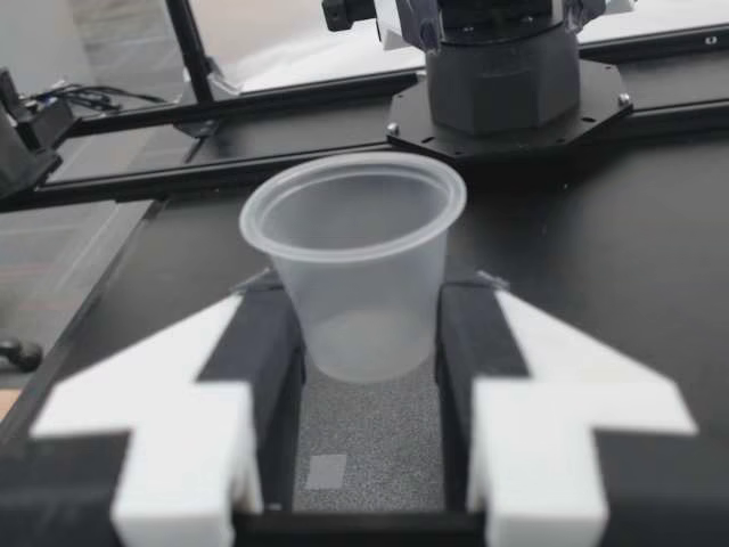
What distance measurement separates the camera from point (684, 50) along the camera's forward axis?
696mm

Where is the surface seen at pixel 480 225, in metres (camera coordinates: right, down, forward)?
(0.085, -0.042, 0.519)

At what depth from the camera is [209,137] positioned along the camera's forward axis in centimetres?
77.0

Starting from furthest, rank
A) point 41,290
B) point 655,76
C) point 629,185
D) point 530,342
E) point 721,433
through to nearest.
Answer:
point 41,290 → point 655,76 → point 629,185 → point 721,433 → point 530,342

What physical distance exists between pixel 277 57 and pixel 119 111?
197 mm

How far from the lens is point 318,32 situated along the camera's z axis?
34.41 inches

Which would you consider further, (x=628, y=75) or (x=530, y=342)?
(x=628, y=75)

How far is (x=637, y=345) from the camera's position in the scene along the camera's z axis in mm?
390

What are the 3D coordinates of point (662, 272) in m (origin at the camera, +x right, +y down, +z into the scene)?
(0.181, -0.007, 0.436)

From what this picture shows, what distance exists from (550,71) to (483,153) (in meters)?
0.081

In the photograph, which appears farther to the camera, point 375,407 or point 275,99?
point 275,99

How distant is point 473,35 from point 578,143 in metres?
0.115

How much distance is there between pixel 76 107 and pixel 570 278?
2.175 feet

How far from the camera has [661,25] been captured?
0.769 m

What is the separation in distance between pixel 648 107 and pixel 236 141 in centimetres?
39.3

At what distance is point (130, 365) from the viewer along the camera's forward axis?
0.252 ft

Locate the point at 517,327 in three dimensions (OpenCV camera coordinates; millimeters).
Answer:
(19, 5, 87)

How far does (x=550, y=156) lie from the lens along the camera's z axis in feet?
1.859

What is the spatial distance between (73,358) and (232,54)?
1.522 feet

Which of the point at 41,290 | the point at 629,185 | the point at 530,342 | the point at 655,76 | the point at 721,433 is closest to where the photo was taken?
the point at 530,342

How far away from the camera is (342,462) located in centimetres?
36.3

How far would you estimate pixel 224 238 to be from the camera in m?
0.580

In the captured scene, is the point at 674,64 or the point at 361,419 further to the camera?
the point at 674,64
